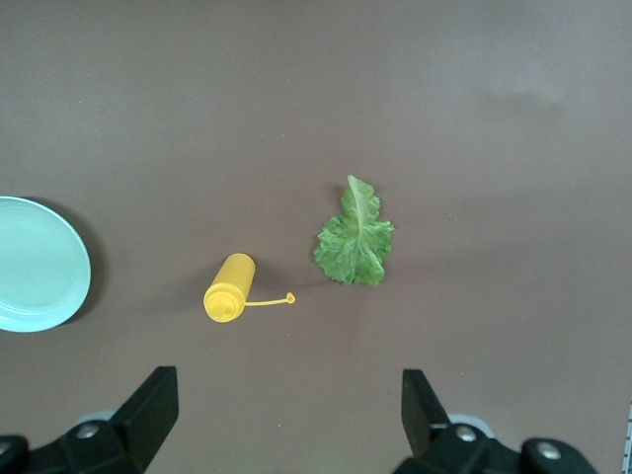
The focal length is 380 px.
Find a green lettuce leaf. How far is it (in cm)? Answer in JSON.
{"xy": [354, 240], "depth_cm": 56.7}
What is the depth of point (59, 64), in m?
0.495
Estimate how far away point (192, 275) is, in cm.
57.6
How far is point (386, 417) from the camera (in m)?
0.665
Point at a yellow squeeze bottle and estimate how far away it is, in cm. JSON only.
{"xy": [229, 288], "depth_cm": 43.7}
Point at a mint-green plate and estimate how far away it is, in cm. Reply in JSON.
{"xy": [35, 265], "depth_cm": 54.9}
